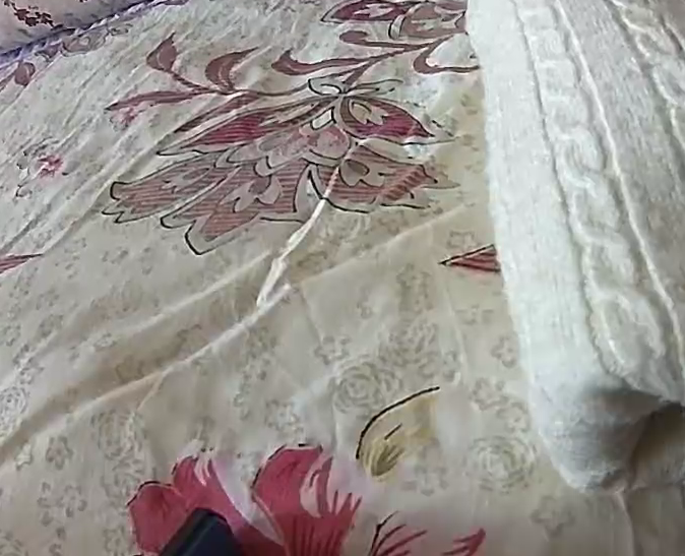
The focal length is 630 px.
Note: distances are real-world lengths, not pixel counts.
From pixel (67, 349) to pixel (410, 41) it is 17.1 centimetres.
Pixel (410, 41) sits 23.8 centimetres from the camera.
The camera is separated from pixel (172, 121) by 22.7 centimetres.
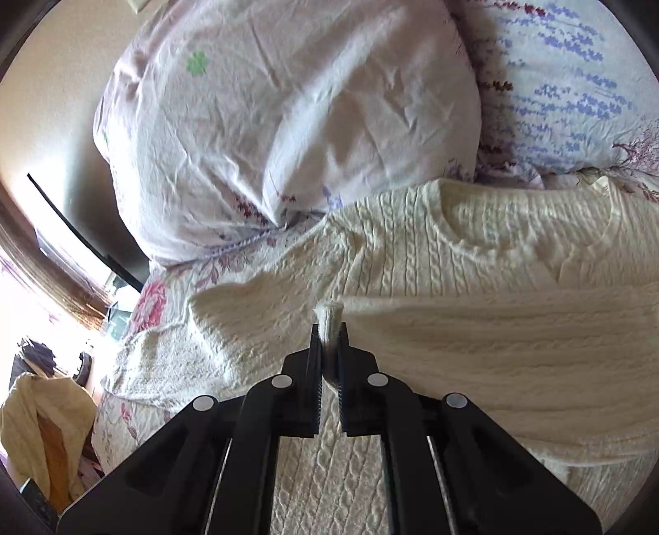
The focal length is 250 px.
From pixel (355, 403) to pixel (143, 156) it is 34.0 centimetres.
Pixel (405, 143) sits 17.4 centimetres from the camera.
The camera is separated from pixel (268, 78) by 15.7 centimetres.
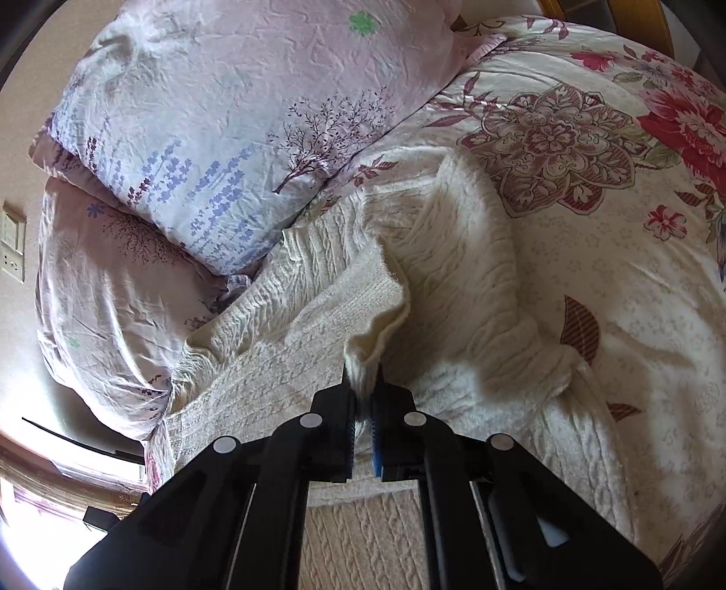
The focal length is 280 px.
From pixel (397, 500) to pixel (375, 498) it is 1.4 centimetres.
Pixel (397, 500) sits 11.6 centimetres from the camera.
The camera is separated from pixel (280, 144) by 20.7 centimetres.
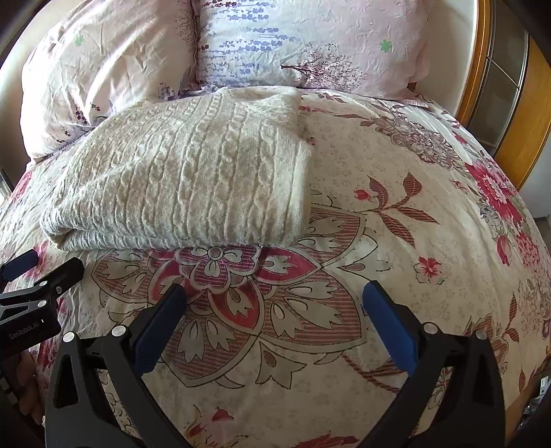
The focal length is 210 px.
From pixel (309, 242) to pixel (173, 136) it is 11.6 centimetres.
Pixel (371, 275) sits 12.0 centimetres from the camera.
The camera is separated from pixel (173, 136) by 12.4 centimetres.
